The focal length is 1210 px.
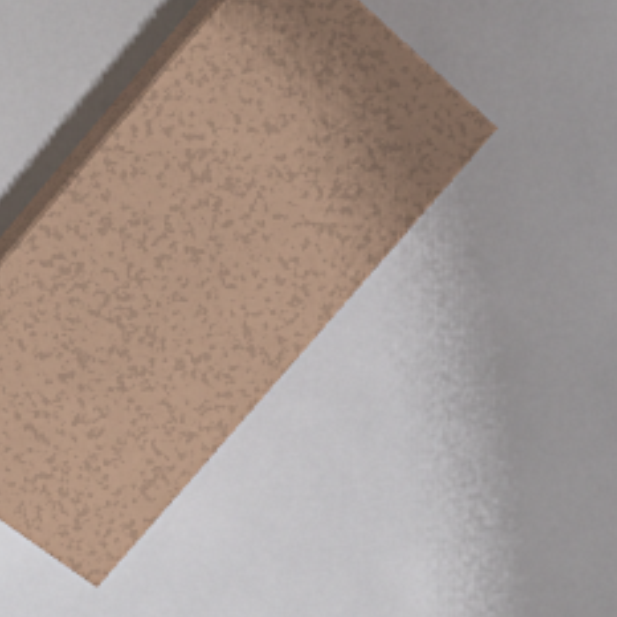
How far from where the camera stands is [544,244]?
27.8 centimetres

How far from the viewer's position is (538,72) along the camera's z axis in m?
0.267

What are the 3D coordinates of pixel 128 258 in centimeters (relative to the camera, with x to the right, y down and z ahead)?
(-3.3, -0.9, 22.1)

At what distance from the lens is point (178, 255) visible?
22.3 centimetres

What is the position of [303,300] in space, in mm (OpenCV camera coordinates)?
(-1, -2, 229)

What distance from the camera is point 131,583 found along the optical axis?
11.14 inches

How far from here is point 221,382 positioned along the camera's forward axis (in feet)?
0.757

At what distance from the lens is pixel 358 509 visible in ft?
0.944

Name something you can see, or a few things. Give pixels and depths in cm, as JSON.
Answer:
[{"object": "box", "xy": [181, 258], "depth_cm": 22.3}]

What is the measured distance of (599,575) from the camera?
11.93 inches

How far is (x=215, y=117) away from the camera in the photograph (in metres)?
0.217
